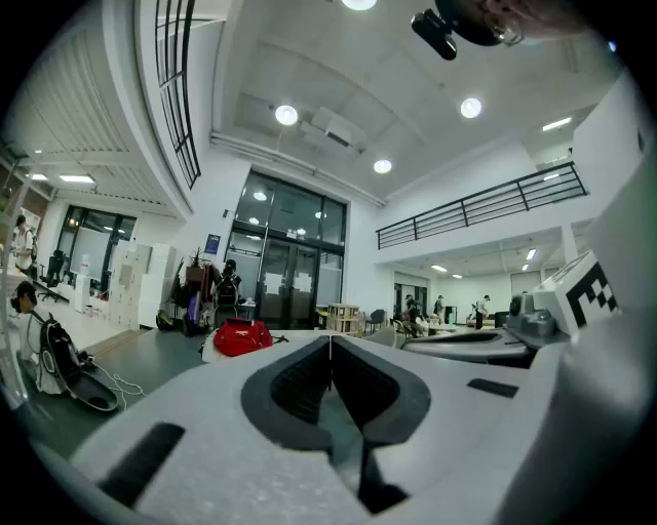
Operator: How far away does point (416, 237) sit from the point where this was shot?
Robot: 422.3 centimeters
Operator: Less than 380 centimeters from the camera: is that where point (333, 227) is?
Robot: nope
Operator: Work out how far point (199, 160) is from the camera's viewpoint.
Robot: 274.0 centimeters
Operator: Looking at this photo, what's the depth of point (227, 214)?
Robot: 327.1 centimeters
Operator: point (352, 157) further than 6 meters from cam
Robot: nope
